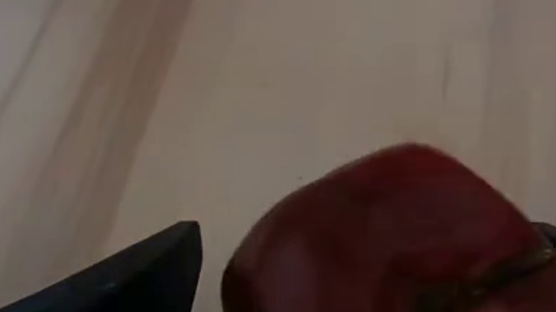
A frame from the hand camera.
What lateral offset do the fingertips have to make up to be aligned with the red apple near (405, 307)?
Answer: 0.2cm right
